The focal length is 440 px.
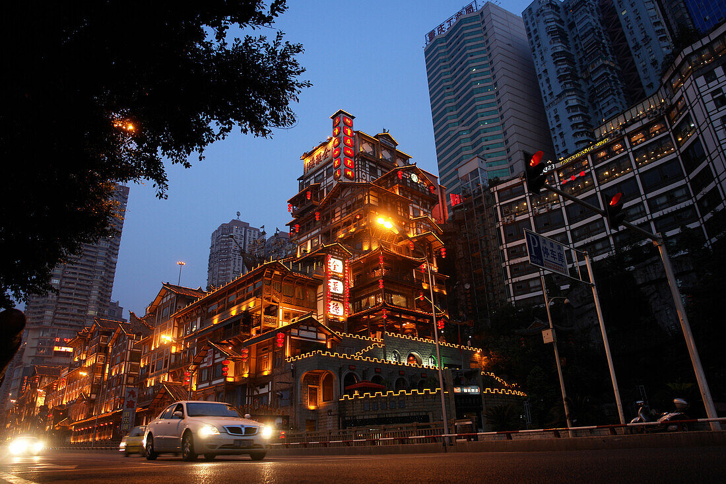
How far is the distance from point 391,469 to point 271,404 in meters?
34.9

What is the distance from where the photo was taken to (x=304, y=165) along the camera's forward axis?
79.1 meters

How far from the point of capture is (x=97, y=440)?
69.4 meters

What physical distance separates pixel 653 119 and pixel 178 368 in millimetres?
72067

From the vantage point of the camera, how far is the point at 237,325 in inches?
1903

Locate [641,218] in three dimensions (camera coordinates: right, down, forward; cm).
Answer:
(3673, -305, 5797)

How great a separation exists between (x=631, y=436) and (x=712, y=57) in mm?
55870

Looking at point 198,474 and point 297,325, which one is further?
point 297,325

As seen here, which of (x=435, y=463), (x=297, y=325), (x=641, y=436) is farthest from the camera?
(x=297, y=325)

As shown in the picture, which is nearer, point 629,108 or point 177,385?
point 177,385

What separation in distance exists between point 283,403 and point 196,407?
90.0 feet

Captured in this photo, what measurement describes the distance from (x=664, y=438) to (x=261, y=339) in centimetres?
3686

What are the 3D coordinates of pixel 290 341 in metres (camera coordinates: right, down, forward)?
(-6.94, 9.57, 42.16)

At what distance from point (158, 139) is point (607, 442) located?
50.9ft

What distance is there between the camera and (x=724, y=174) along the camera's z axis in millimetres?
46469

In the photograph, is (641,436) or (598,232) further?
(598,232)

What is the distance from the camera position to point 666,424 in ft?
47.4

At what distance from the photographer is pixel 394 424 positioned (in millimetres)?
27812

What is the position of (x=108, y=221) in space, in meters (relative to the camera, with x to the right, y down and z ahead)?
(-8.62, -0.69, 14.87)

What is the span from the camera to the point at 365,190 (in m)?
62.2

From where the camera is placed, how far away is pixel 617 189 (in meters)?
61.2

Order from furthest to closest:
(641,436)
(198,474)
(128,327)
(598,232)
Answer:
(128,327)
(598,232)
(641,436)
(198,474)

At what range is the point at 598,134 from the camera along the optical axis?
75625 mm
